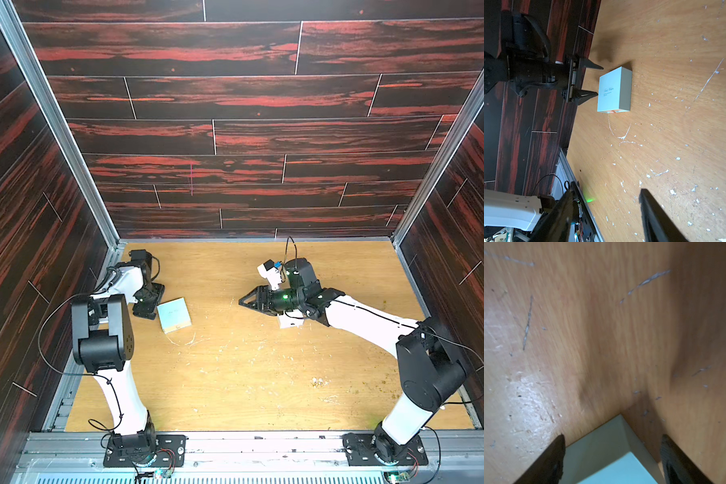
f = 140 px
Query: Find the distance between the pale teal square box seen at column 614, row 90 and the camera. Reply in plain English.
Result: The pale teal square box seen at column 614, row 90 appears at a camera distance of 32.2 centimetres.
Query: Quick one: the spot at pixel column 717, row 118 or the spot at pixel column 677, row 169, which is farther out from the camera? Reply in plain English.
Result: Between the spot at pixel column 677, row 169 and the spot at pixel column 717, row 118, the greater distance from the camera belongs to the spot at pixel column 677, row 169.
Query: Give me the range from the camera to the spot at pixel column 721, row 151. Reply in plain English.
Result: The spot at pixel column 721, row 151 lies at roughly 17.9 centimetres from the camera.
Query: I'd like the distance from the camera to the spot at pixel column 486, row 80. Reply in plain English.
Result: The camera depth at the spot at pixel column 486, row 80 is 22.8 centimetres.
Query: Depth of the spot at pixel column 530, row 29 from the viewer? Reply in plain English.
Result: The camera depth at the spot at pixel column 530, row 29 is 24.6 centimetres.
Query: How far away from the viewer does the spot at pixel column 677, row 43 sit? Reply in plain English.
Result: From the lens, the spot at pixel column 677, row 43 is about 23.8 centimetres away.
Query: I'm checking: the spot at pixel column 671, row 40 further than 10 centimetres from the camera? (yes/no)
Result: Yes.
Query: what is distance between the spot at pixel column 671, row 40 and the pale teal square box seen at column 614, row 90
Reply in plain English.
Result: The estimated distance from the pale teal square box seen at column 614, row 90 to the spot at pixel column 671, row 40 is 14.2 centimetres.
